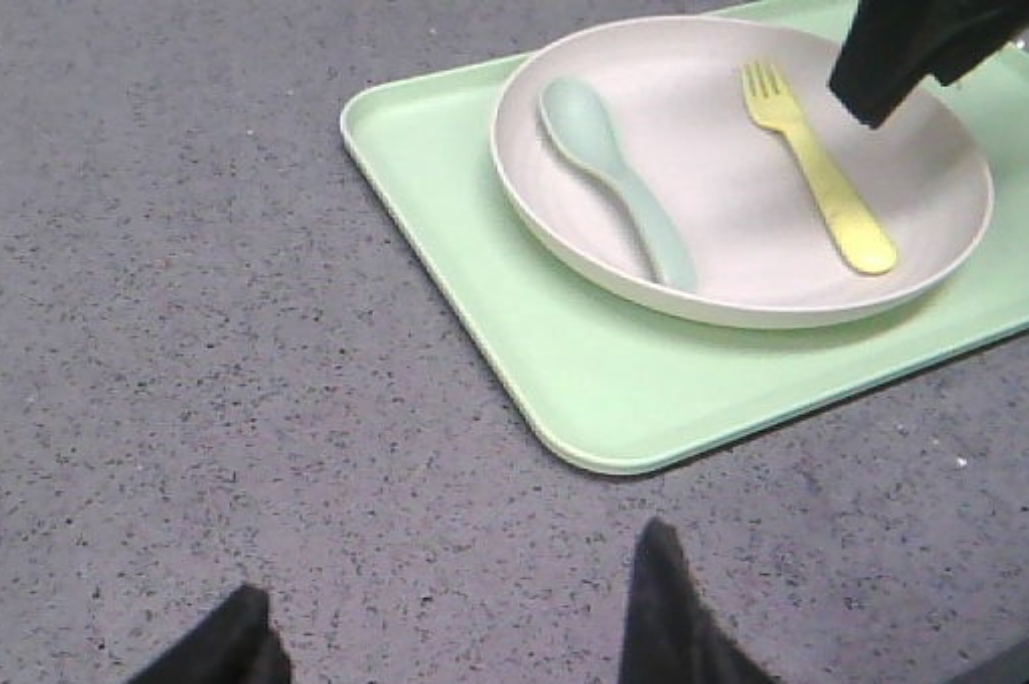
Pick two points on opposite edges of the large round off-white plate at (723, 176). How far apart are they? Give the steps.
Physical size ≈ 21.7 cm
Edge pixels: (492, 136), (990, 212)
Size in the image = √((990 - 492)² + (212 - 136)²) = 504 px
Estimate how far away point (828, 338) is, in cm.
41.0
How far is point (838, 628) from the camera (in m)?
0.326
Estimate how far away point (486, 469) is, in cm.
36.3
